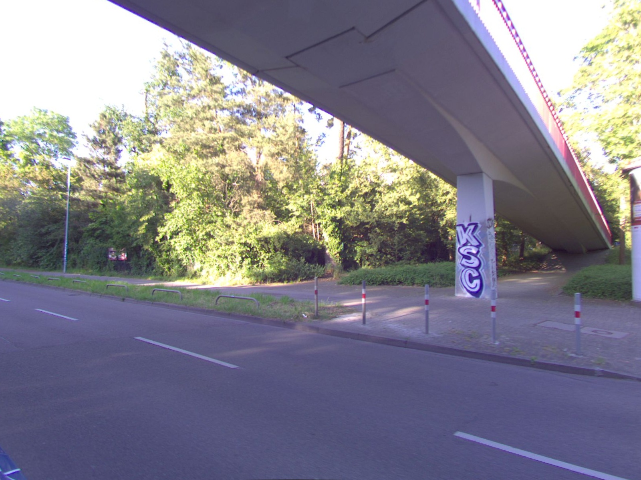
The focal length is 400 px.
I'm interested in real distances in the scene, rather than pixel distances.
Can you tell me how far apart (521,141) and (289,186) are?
1253 cm

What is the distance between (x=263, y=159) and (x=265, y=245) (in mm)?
4324

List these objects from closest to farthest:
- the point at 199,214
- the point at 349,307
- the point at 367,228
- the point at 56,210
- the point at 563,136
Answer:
the point at 349,307 → the point at 563,136 → the point at 199,214 → the point at 367,228 → the point at 56,210

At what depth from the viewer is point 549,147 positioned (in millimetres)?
12408

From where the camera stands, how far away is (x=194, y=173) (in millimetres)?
19317

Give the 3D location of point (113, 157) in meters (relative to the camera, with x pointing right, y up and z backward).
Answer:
(-16.38, 6.37, -30.66)

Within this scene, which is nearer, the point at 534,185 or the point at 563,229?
the point at 534,185

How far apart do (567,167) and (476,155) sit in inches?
223

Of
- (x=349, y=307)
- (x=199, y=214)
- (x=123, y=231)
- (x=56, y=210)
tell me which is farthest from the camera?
(x=56, y=210)

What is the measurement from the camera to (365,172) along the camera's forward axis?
21163 mm

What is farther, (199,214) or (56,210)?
(56,210)

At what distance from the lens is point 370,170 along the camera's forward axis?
2086cm

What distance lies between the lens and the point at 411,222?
25.7 meters

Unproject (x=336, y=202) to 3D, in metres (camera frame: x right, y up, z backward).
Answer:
(0.83, 1.92, -21.32)

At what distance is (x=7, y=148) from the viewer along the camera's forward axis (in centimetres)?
5102

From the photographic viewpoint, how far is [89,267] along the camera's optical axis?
2867cm

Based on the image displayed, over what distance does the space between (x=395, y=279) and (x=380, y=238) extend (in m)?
5.99

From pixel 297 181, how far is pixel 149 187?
9.74 metres

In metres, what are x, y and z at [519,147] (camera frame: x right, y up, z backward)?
(5.91, 2.68, -12.27)

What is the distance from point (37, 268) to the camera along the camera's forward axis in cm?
3532

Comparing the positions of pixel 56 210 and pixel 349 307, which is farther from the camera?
pixel 56 210

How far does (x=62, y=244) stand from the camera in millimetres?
31942

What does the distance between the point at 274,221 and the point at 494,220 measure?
11400 millimetres
